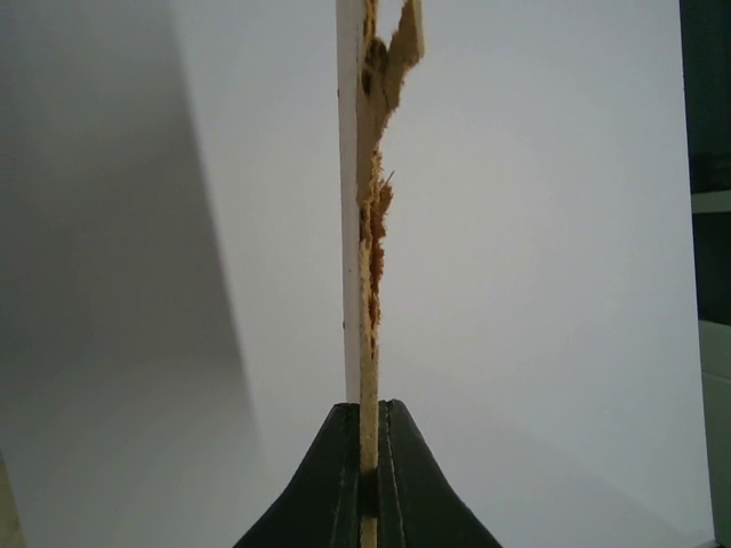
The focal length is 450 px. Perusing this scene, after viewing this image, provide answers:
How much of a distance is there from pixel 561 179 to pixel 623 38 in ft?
0.70

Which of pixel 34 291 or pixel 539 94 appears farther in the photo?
pixel 539 94

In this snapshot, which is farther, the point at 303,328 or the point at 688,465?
the point at 688,465

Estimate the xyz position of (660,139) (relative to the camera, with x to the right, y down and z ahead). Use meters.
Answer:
(0.424, -0.190, 0.636)

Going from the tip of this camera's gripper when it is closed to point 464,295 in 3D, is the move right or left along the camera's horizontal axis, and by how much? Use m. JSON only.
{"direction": "right", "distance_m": 0.129}

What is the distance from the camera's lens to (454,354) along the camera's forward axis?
1.947ft

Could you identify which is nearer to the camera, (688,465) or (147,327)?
(147,327)

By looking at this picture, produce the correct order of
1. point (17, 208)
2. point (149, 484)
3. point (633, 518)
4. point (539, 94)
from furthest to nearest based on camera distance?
point (633, 518) → point (539, 94) → point (149, 484) → point (17, 208)

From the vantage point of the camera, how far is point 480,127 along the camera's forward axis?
1.893 feet

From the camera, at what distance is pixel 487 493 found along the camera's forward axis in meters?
0.62

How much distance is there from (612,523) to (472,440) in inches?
11.28

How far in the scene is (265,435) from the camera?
1.769 ft

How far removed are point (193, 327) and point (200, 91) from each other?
0.26m

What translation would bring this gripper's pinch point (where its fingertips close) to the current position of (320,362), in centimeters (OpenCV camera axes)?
(-5.6, 7.7, 45.0)

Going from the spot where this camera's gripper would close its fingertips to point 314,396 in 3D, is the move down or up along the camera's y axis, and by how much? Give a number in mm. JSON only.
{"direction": "down", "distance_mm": 120}

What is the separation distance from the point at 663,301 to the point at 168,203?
695 millimetres

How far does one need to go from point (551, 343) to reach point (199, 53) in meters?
0.57

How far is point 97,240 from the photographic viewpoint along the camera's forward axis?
48.1 cm

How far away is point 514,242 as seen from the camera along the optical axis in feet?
1.97

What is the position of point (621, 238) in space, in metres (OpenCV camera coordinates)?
(0.366, -0.048, 0.634)

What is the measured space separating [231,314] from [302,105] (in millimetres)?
255

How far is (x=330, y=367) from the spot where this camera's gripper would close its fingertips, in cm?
46.3

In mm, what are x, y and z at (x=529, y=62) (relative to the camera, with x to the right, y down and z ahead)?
(215, -275, 583)

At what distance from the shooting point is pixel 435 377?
59.0cm

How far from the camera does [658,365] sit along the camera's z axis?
67.0 cm

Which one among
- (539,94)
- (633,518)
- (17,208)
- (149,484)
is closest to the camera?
(17,208)

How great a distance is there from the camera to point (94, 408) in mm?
495
